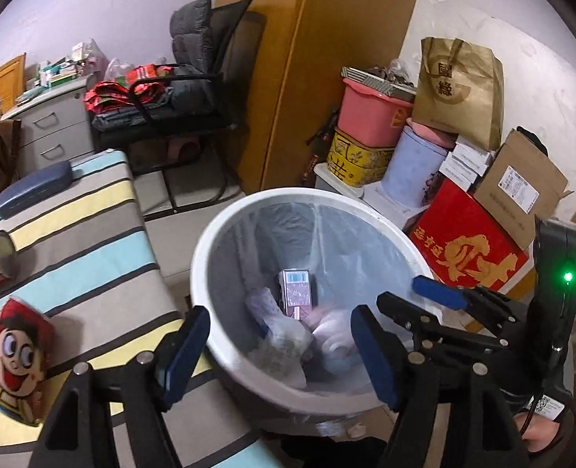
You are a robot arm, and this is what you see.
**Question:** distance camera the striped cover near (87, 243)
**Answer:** about 173 millimetres

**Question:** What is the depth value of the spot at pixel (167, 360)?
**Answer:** about 67 millimetres

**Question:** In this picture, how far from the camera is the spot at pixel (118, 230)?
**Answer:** about 194 millimetres

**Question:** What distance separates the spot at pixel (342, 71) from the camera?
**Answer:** about 681 millimetres

